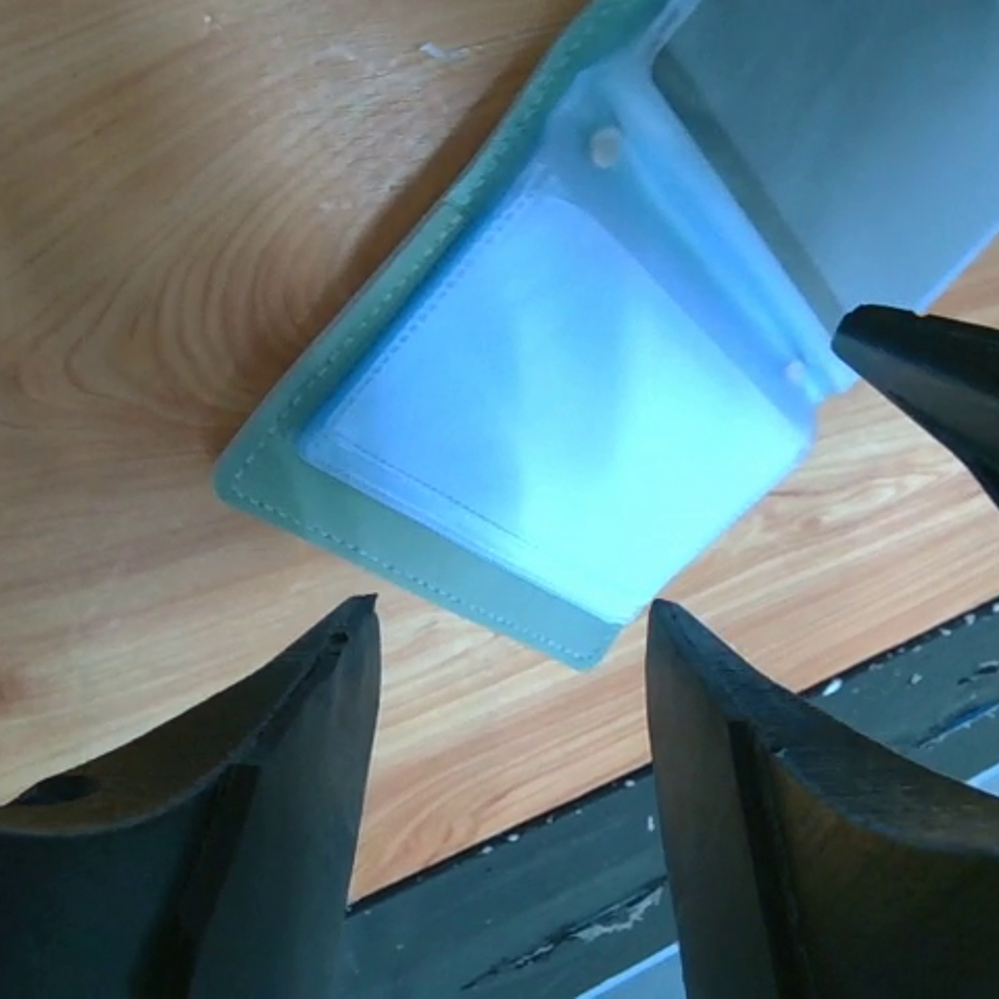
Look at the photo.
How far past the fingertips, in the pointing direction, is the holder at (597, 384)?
1.4 inches.
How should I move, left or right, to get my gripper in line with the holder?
Right.
